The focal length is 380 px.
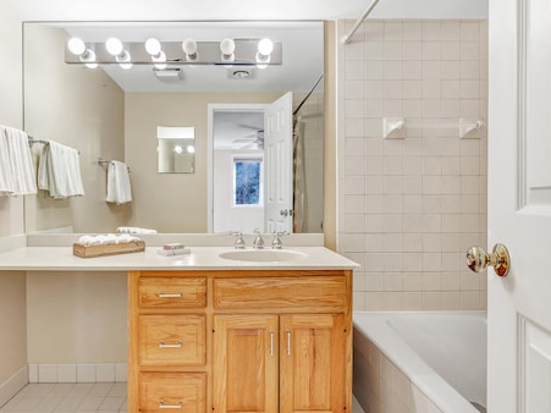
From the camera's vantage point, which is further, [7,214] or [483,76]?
[483,76]

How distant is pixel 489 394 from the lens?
861mm

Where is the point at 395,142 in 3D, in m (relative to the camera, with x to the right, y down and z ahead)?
(0.69, -0.37, 2.32)

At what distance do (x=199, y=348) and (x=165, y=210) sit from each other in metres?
0.92

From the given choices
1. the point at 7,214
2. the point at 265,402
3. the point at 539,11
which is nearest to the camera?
the point at 539,11

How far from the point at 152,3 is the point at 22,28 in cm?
81

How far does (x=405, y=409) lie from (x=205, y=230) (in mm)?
1345

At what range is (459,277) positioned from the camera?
236cm

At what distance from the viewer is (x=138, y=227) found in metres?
2.24

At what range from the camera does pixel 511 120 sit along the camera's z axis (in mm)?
784

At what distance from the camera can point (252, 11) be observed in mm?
2156

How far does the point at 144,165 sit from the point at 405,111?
1.56 meters

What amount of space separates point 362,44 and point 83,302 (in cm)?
224

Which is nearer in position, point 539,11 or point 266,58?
point 539,11

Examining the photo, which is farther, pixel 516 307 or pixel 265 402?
pixel 265 402

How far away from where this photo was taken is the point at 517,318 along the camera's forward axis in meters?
0.76

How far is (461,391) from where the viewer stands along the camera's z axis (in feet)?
6.91

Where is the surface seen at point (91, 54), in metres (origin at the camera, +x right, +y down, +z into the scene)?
(-1.08, -0.89, 2.18)

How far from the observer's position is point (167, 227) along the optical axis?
7.40 ft

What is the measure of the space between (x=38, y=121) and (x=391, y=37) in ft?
6.91

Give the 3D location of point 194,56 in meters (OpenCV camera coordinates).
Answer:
(-0.47, -0.86, 2.19)

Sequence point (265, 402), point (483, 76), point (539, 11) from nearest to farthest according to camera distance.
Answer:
point (539, 11)
point (265, 402)
point (483, 76)

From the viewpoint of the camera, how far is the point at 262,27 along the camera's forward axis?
2.24 metres
